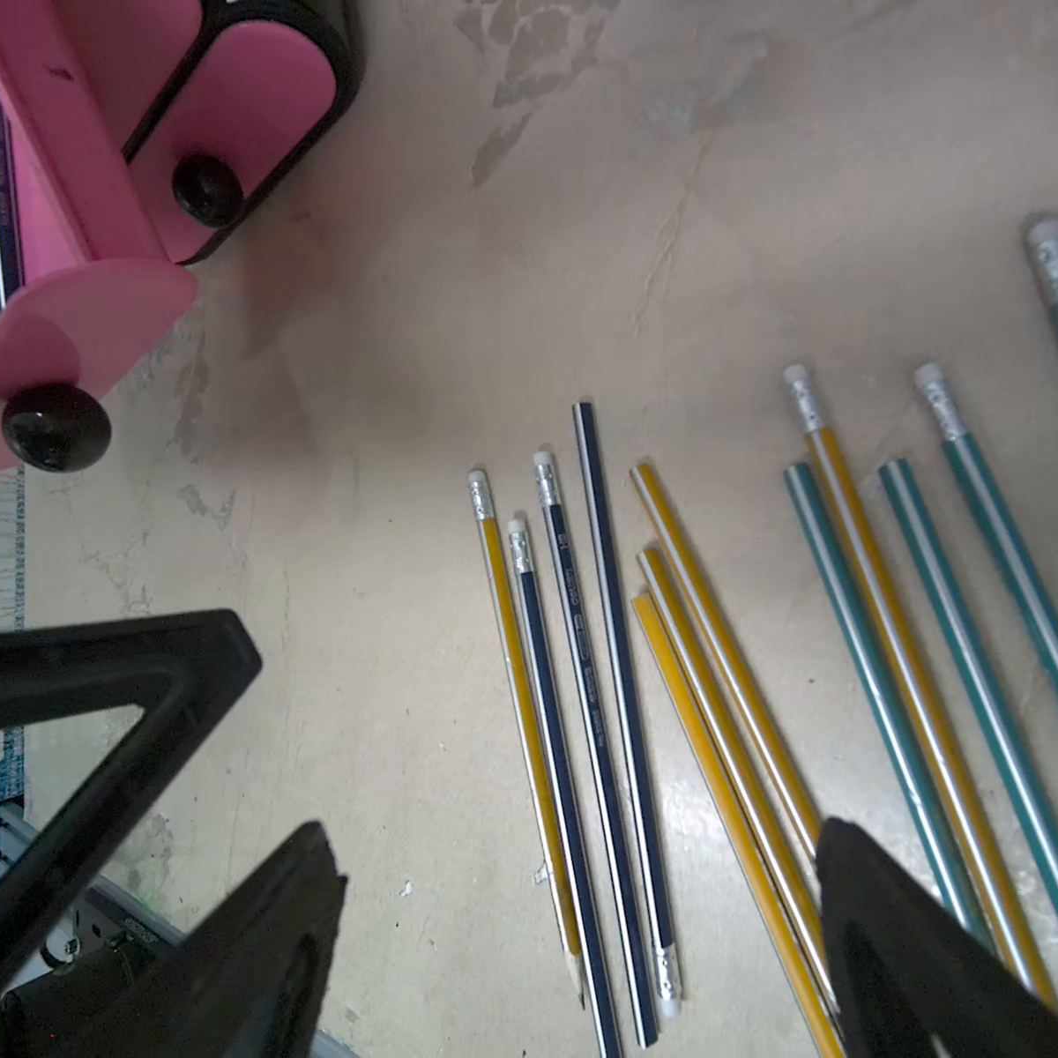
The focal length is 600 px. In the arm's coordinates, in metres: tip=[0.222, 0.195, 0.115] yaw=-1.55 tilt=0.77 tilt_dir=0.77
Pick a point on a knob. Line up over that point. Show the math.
Knob: pixel (53, 416)
Going straight down, the gripper lands at: (757, 732)
Error right in the picture ≈ -0.214 m
Error up in the picture ≈ 0.093 m
Picture right, in the arm's axes = (cos(yaw), sin(yaw)) = (cos(-1.55), sin(-1.55)) = (0.021, -1.000)
Picture up, in the arm's axes = (-sin(yaw), cos(yaw)) = (1.000, 0.021)
Move = error right * picture right + error up * picture up = -0.214 * (0.021, -1.000) + 0.093 * (1.000, 0.021) = (0.089, 0.216) m
Target = tip + move = (0.222, 0.195) + (0.089, 0.216) = (0.311, 0.411) m
Distance to move = sqrt(0.089^2 + 0.216^2) = 0.234 m
Lined up before moving (within 0.02 m)? 0.234 >= 0.02, so no
